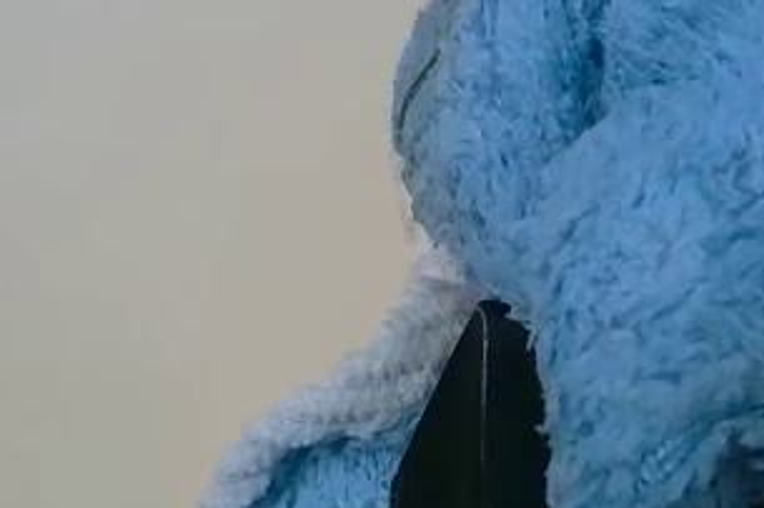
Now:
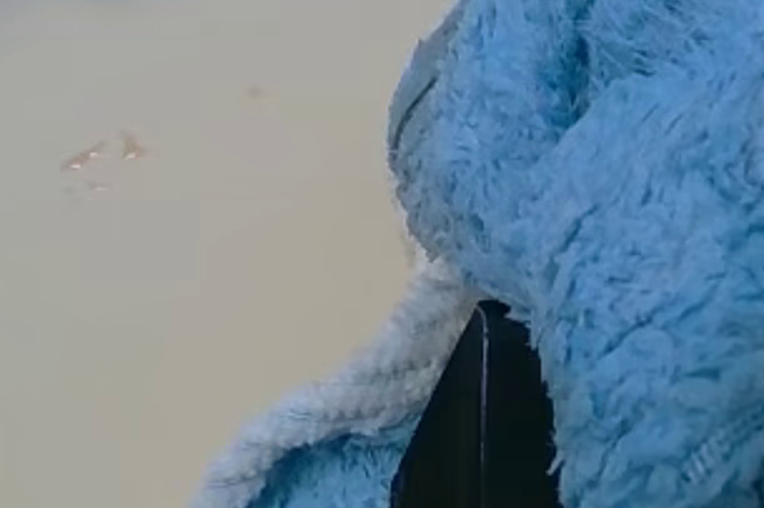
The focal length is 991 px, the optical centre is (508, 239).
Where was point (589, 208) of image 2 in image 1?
moved
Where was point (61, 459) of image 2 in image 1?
[397, 23]
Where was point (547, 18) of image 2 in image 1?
moved
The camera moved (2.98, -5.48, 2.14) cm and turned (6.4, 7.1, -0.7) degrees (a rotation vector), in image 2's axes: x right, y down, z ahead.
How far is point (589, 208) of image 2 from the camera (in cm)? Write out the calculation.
In image 1: it moved, so can't triangulate
Estimated depth ≈ 8.8 cm
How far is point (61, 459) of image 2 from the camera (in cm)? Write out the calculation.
In image 1: (397, 23)
Lens distortion: small
With the camera's turn undone = (397, 23) rotated by (-6.4, -7.1, 0.7) degrees = (275, 131)
Disparity in y = 131 − 459 = -328 px
Pixels from centre = 131 − 239 = -108 px
Depth = (focal length × move down − pixels from centre × move ahead) / disparity = (991 × (-5.48) − (-108) × 2.14) / (-328) = (-5430.68 − (-231.12)) / (-328) = -5199.56 / (-328) = 15.9 cm
